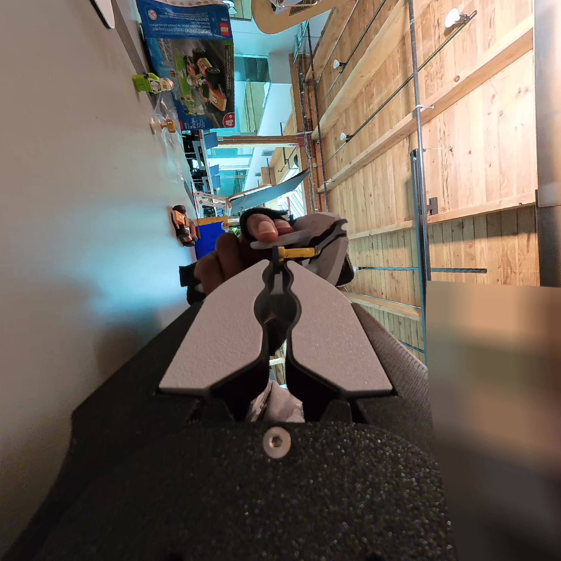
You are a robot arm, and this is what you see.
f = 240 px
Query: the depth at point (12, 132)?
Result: About 9.4 centimetres from the camera.
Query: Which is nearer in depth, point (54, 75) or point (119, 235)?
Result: It looks like point (54, 75) is nearer.
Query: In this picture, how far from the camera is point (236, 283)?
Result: Close to 10.5 centimetres.
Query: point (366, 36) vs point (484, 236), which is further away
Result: Point (366, 36) is the more distant one.
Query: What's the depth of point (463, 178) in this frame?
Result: Roughly 256.9 centimetres from the viewpoint.
